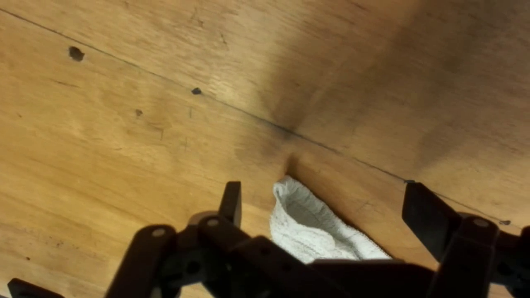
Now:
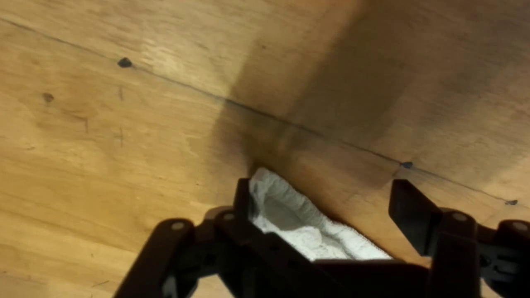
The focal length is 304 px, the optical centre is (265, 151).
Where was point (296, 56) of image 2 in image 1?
[321, 92]
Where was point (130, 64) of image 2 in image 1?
[200, 92]
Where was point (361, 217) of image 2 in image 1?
[371, 224]
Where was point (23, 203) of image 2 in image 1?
[103, 191]
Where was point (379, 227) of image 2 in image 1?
[388, 236]
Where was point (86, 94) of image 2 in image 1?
[166, 112]
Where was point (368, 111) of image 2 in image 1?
[377, 137]
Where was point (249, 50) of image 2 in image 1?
[286, 86]
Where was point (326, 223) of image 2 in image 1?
[340, 225]
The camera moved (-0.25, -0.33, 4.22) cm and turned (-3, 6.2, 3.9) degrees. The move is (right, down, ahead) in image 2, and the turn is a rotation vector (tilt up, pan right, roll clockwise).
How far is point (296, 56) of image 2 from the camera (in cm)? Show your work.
Match in image 1: (321, 92)
Lens distortion: small
With the camera's turn undone = (321, 92) rotated by (3, -6.2, -3.9) degrees = (283, 74)
Shift in y = 74 - 56 = 18 px
Pixels from centre = 74 - 151 = -77 px
Depth = (focal length * move down - pixels from centre * move ahead) / shift = (304 * (-0.33) - (-77) * 4.22) / 18 = (-100.32 - (-324.94)) / 18 = 224.62 / 18 = 12.5 cm
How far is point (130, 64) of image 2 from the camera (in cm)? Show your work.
Match in image 1: (200, 92)
Lens distortion: small
With the camera's turn undone = (200, 92) rotated by (3, -6.2, -3.9) degrees = (159, 79)
Shift in x = 159 - 130 = 29 px
Pixels from centre = 159 - 265 = -106 px
Depth = (focal length * move right - pixels from centre * move ahead) / shift = (304 * (-0.25) - (-106) * 4.22) / 29 = (-76 - (-447.32)) / 29 = 371.32 / 29 = 12.8 cm
